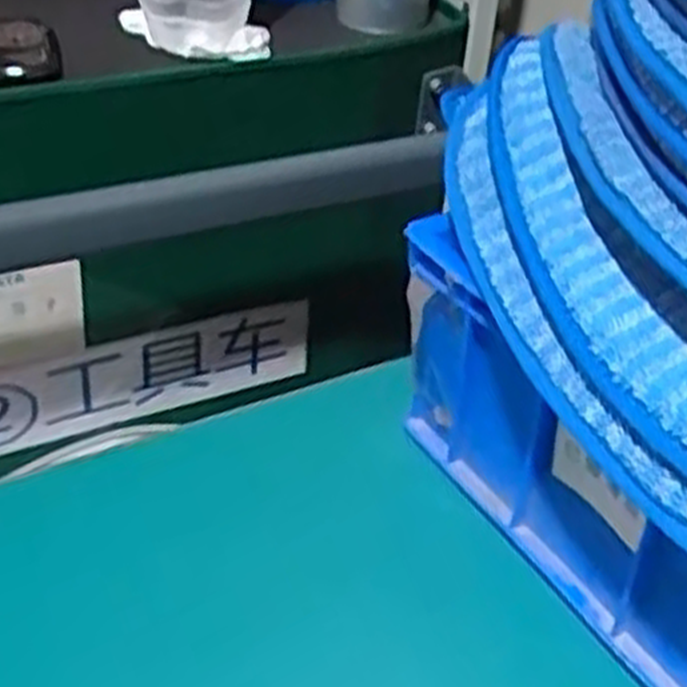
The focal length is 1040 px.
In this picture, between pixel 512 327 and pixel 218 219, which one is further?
pixel 218 219

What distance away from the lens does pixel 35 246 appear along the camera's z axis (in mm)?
565

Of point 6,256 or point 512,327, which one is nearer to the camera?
point 512,327

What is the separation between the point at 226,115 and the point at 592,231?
1.002 ft

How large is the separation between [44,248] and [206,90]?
0.14m

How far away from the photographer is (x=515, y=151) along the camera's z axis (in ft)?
1.51

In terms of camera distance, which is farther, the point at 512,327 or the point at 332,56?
the point at 332,56

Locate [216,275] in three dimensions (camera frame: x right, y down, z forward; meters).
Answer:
(-0.085, -0.046, 0.707)

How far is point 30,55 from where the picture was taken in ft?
2.00

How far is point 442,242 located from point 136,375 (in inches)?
12.66

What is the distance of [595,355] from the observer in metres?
0.39

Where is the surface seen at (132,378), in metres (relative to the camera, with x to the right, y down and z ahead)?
(-0.145, 0.023, 0.742)

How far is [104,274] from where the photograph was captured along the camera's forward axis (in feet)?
2.21

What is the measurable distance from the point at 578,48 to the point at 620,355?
0.19 m

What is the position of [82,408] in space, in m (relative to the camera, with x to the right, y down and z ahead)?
(-0.178, 0.043, 0.739)

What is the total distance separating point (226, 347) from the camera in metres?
0.76

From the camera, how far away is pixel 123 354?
727 mm

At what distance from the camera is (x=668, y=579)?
429 mm

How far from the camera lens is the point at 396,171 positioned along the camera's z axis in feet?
2.10

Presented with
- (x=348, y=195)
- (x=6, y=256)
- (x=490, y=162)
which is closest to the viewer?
(x=490, y=162)

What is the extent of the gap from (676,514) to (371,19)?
441 mm

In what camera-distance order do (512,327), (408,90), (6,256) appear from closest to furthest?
(512,327) → (6,256) → (408,90)

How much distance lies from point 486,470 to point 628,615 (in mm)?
101
